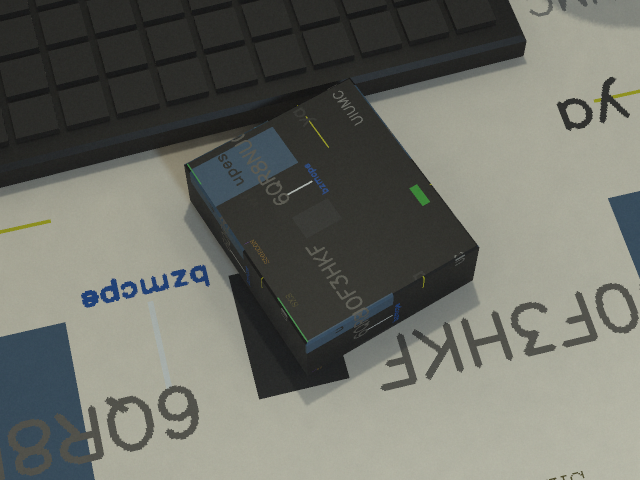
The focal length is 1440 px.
Q1. Camera distance of the surface at x=446, y=12? Use cm.
A1. 55.8

Q2. Camera distance of the box at x=330, y=224? Use cm.
A2. 50.0

Q3. Camera distance of the surface at x=458, y=473? Use cm.
A3. 48.6

Q4. Camera distance of the surface at x=302, y=338? Use cm.
A4. 48.0

Q5. Camera distance of the surface at x=11, y=168? Use cm.
A5. 52.9

Q6. Camera distance of the surface at x=406, y=93? Use cm.
A6. 55.8

